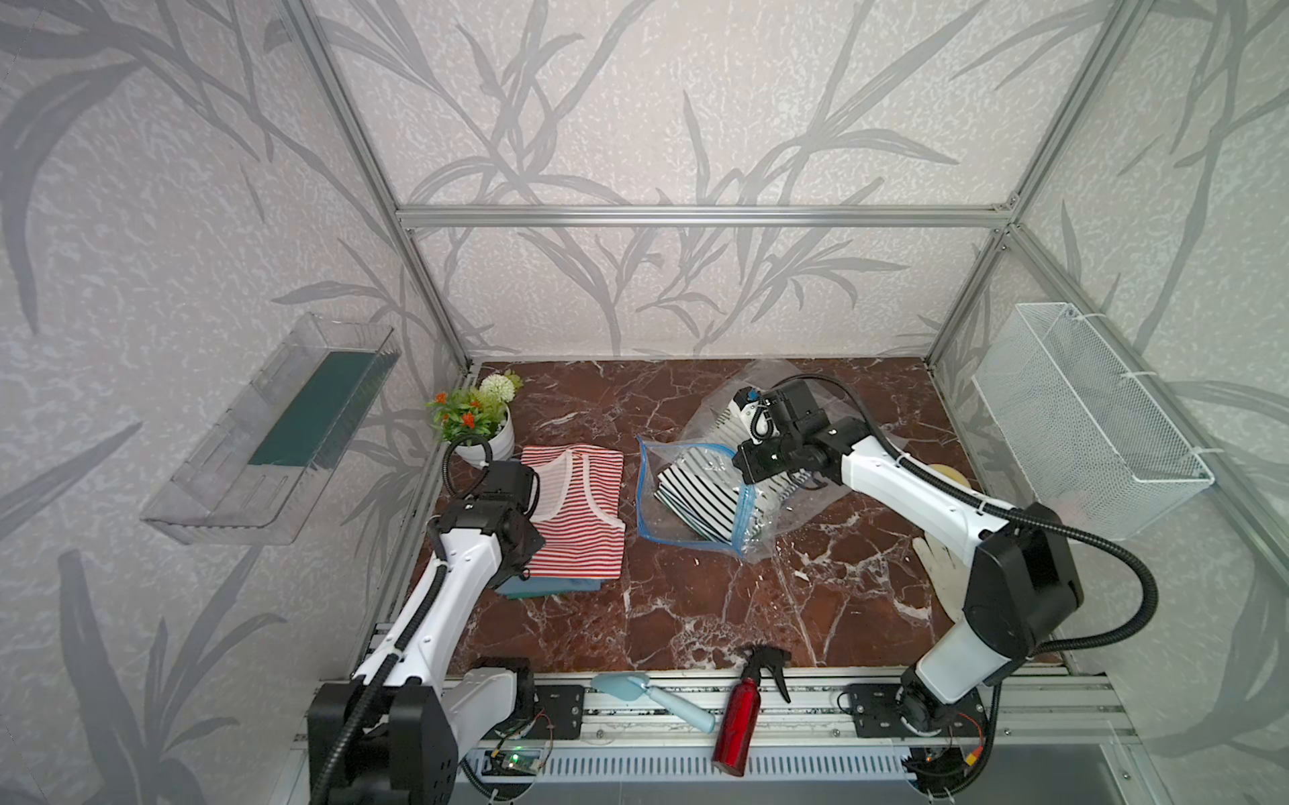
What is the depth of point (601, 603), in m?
0.861
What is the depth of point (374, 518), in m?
0.934
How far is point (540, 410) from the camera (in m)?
1.137
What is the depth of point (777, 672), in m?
0.773
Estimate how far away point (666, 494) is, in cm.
97.2
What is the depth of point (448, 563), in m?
0.517
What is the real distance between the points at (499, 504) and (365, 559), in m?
0.499
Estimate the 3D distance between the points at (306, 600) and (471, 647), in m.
0.258
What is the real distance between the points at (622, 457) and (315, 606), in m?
0.562
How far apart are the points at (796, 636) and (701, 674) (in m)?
0.169
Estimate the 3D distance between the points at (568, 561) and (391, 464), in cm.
43.1
